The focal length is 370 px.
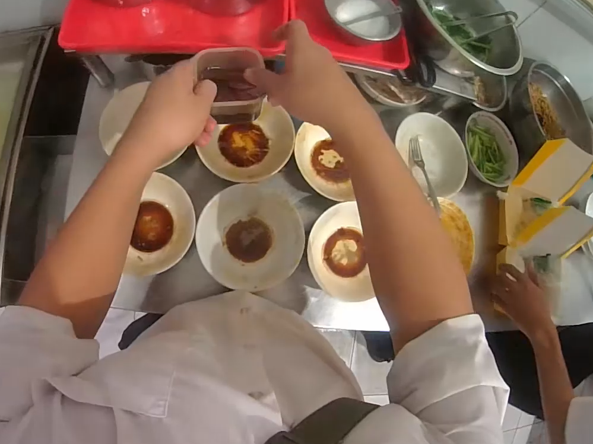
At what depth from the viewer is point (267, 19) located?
479 mm

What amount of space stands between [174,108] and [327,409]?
0.974 feet

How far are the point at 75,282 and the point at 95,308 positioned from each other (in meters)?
0.046

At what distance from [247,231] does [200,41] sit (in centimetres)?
30.1

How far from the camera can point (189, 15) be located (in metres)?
0.486

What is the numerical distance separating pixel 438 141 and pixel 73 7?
649 millimetres

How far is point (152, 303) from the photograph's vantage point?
578mm

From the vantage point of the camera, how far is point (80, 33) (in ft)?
1.321

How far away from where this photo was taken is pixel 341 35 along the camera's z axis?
491 mm

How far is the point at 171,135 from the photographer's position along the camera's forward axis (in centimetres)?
32.7

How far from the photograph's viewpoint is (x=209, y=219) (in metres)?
0.531

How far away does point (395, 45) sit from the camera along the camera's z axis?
48.5 cm

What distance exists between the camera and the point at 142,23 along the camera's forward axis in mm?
495

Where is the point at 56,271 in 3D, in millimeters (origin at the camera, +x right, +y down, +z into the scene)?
(-217, 44, 280)

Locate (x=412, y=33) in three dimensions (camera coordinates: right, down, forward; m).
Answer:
(0.198, -0.296, 0.507)

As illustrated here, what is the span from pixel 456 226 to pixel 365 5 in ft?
1.325

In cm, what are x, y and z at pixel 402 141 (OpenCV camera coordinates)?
(20.0, -14.8, 64.5)
